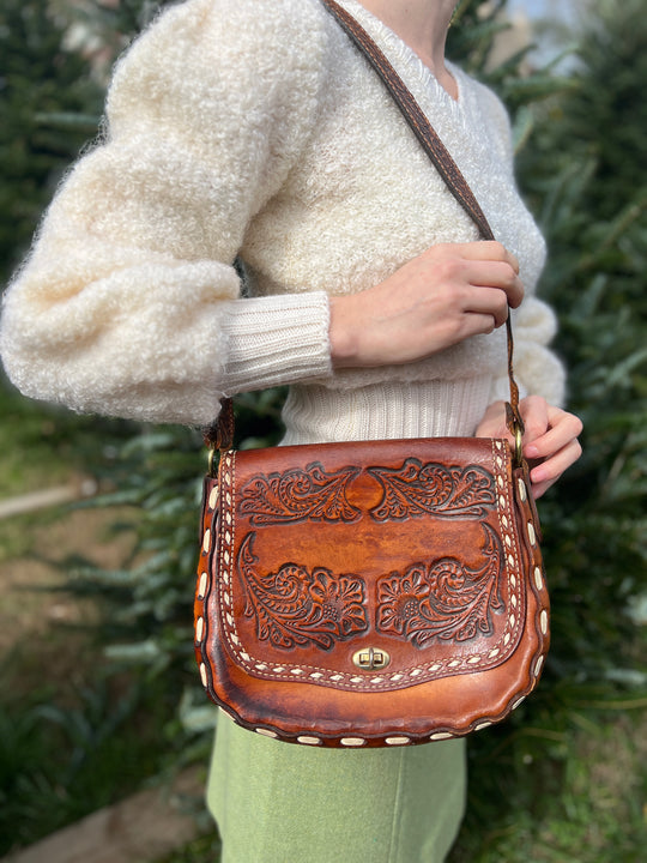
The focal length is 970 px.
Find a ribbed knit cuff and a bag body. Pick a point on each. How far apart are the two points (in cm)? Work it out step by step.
Ribbed knit cuff: pixel (276, 341), depth ≈ 67.4 cm
Bag body: pixel (370, 591), depth ≈ 66.9 cm
Difference in the image plane ≈ 18.5 cm
Depth difference = 67.4 - 66.9 = 0.5 cm
Distance = √(difference in the image plane² + depth difference²) = √(18.5² + 0.5²) = 18.5 cm
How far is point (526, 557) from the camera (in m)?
0.662
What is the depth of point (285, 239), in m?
0.698
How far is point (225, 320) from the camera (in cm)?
67.0
